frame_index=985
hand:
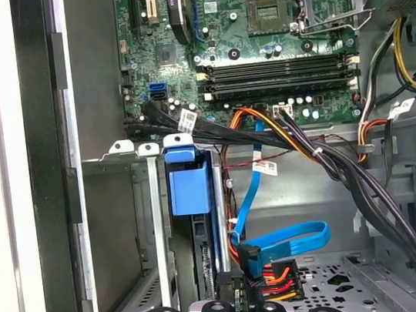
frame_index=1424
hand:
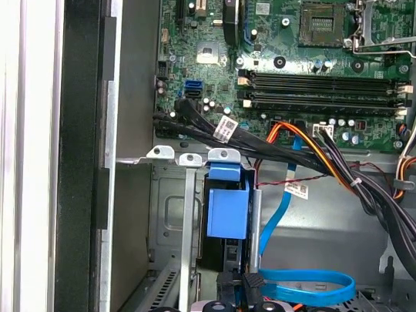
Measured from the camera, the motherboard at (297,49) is 300 mm away.
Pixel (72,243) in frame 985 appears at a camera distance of 172 mm.
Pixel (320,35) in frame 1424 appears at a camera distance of 296 mm.
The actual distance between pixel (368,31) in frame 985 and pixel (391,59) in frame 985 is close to 38 mm.
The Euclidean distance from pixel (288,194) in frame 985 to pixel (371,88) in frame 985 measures 138 mm.
